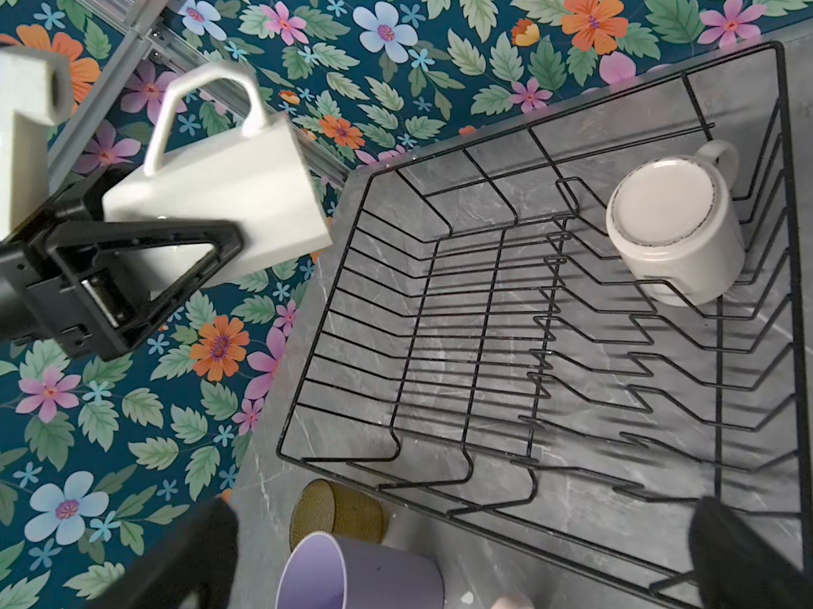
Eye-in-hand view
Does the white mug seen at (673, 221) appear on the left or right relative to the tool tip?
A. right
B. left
A
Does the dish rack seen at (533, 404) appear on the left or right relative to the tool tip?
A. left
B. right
B
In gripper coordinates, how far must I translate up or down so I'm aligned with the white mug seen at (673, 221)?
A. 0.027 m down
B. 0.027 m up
A
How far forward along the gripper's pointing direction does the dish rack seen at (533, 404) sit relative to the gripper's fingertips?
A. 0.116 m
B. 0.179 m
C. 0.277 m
C
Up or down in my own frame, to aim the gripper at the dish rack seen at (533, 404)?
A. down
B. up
A
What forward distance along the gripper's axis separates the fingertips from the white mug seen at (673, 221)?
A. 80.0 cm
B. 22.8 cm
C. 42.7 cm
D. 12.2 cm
B
